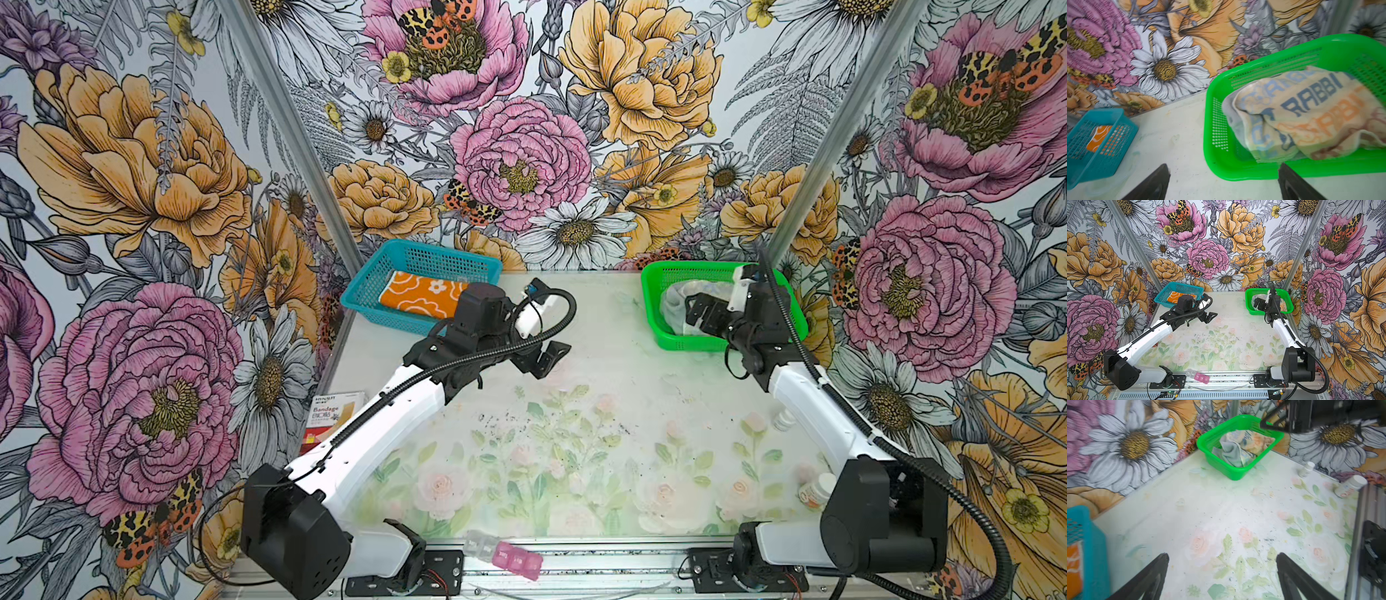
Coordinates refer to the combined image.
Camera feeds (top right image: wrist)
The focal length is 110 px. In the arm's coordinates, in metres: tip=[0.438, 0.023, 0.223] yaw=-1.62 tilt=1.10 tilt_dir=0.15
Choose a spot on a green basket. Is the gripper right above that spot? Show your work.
Green basket: at (1239, 173)
Spot straight below the gripper: (1248, 178)
Offset right in the image ≈ -0.015 m
Offset up in the image ≈ 0.007 m
Image right, in the arm's axes = (cos(yaw), sin(yaw)) = (cos(-1.62), sin(-1.62)) = (-0.049, -0.999)
Image up, in the arm's axes = (-sin(yaw), cos(yaw)) = (0.999, -0.049)
Move = offset right × image right + offset up × image up = -0.015 × (-0.049, -0.999) + 0.007 × (0.999, -0.049) = (0.008, 0.015) m
New position = tip + move = (0.438, 0.023) + (0.008, 0.015) = (0.446, 0.038) m
Distance to move = √(0.008² + 0.015²) = 0.017 m
Lined up (within 0.02 m)? 0.017 < 0.02, so yes
